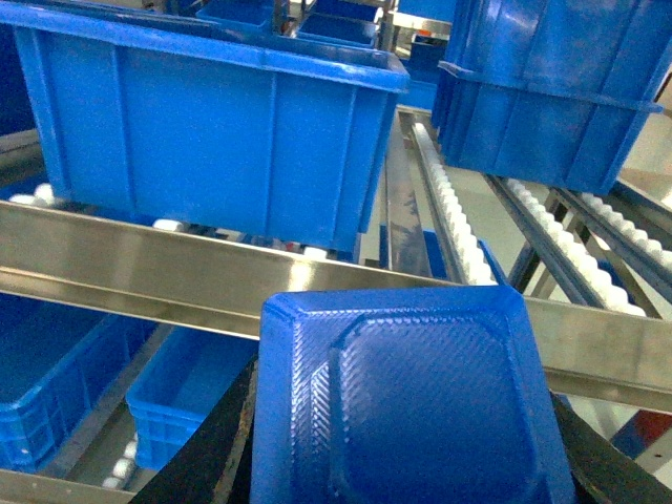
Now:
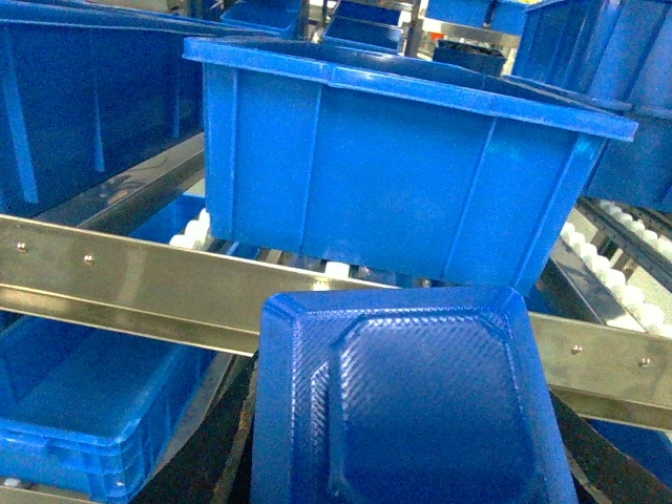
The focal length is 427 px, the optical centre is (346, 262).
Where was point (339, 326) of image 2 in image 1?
moved
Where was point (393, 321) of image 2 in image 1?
moved
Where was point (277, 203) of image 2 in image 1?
[102, 162]
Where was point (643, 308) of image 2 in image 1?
[478, 266]
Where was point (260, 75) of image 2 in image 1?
[58, 36]
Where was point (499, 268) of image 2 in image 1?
[316, 223]
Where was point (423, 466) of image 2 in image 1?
on the gripper
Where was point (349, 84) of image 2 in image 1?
[130, 43]
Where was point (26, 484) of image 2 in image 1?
out of view
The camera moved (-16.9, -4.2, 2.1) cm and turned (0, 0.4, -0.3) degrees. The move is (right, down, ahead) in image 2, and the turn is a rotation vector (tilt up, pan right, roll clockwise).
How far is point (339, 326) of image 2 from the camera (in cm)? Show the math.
Match in image 1: it moved, so can't triangulate
Estimated depth: about 6.7 cm
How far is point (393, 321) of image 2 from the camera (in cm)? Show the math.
Match in image 1: it moved, so can't triangulate
Estimated depth: about 6.8 cm
